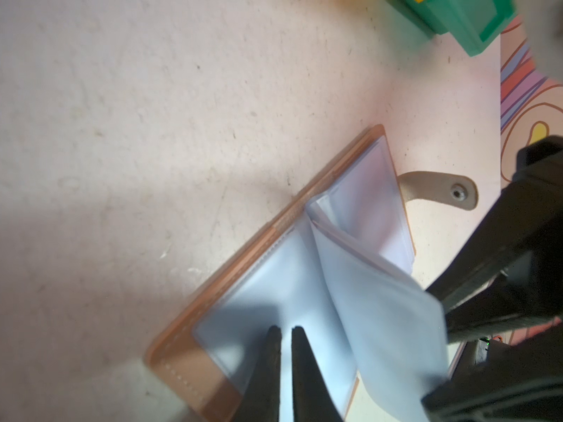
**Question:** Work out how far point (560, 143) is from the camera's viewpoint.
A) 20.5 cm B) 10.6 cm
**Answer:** B

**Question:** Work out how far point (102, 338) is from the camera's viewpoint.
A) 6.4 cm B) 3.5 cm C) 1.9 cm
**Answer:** A

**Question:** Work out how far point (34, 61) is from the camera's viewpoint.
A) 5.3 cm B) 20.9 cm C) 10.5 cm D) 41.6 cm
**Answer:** A

